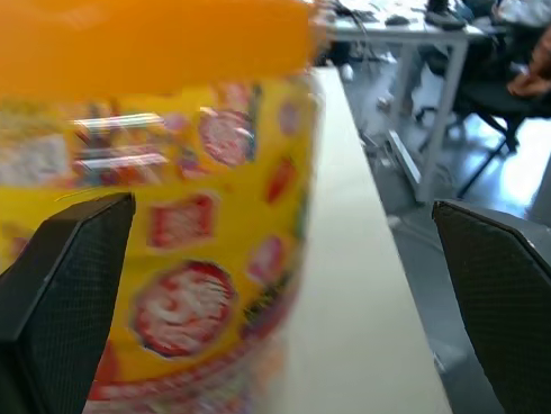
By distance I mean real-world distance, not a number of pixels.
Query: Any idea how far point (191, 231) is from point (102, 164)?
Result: ~0.026 m
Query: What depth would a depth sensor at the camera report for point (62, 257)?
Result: ~0.065 m
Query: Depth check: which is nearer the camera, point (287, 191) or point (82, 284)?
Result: point (82, 284)
